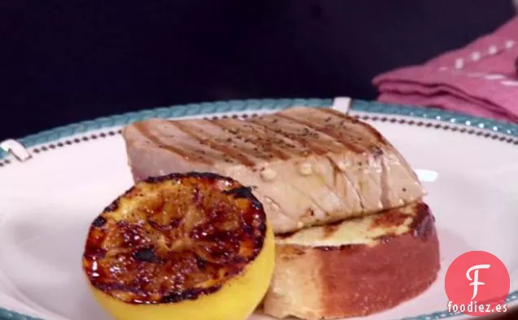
Checking: how far is the grilled tuna steak from my camera right now? (Unit: metres) -> 0.457 metres
